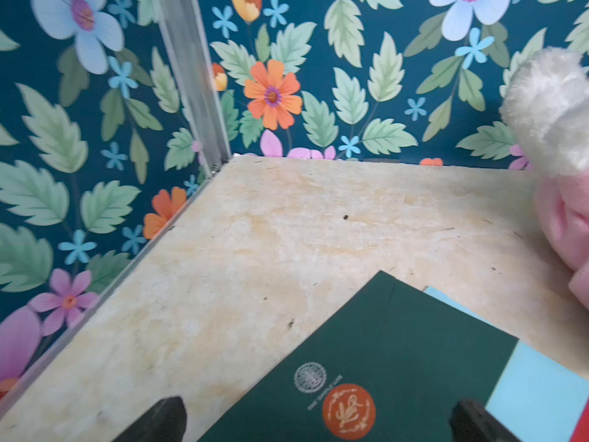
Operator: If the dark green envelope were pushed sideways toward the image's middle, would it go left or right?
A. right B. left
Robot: B
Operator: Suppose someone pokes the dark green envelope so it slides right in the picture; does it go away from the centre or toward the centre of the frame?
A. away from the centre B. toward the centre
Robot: A
